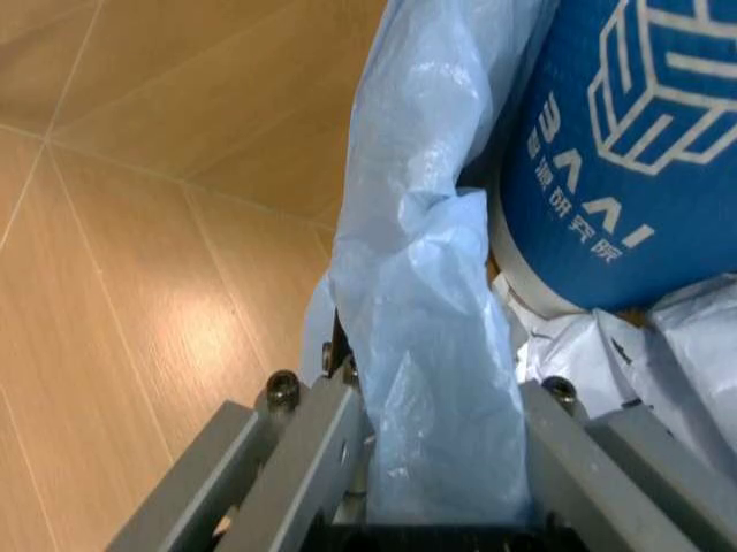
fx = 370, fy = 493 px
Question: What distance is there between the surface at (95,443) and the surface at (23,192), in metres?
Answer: around 0.293 metres

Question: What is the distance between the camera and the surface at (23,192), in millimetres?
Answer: around 528 millimetres

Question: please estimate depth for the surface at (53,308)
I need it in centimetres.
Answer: around 50.2 centimetres

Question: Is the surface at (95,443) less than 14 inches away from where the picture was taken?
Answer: no

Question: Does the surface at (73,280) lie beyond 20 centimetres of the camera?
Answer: yes

